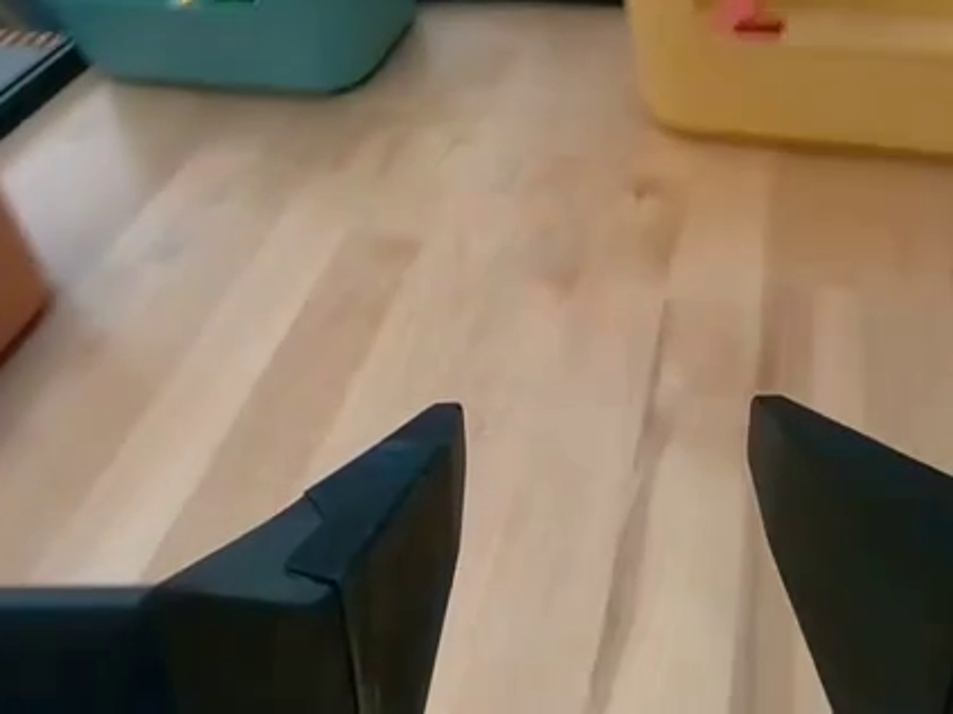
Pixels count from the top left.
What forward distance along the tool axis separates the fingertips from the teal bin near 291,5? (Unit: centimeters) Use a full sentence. The forward offset of the teal bin near 291,5 from the gripper's fingertips along the tool axis is 40.5 cm.
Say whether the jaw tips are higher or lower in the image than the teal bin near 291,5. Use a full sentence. The jaw tips are lower in the image.
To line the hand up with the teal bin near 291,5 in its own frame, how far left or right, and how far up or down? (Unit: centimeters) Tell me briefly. Move 16.4 cm to the left and 8.4 cm up.
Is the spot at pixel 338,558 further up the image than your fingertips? No.
